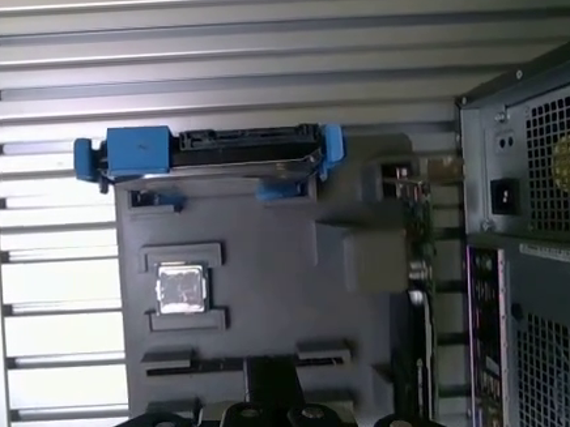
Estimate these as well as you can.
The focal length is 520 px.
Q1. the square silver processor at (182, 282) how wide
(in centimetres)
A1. 3.5

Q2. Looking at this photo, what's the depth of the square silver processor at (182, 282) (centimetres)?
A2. 36.0

